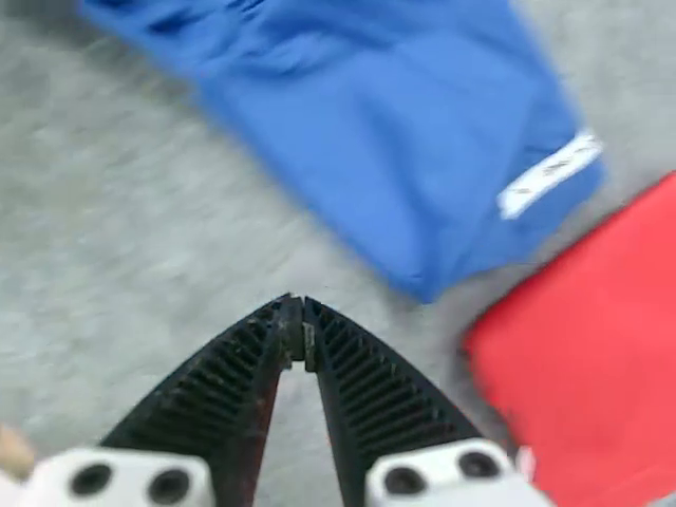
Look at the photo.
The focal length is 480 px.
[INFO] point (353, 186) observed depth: 20.5 centimeters
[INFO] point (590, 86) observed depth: 21.7 centimeters
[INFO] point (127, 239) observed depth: 20.3 centimeters
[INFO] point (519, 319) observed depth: 22.0 centimeters
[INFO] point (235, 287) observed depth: 21.6 centimeters
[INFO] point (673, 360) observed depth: 24.5 centimeters
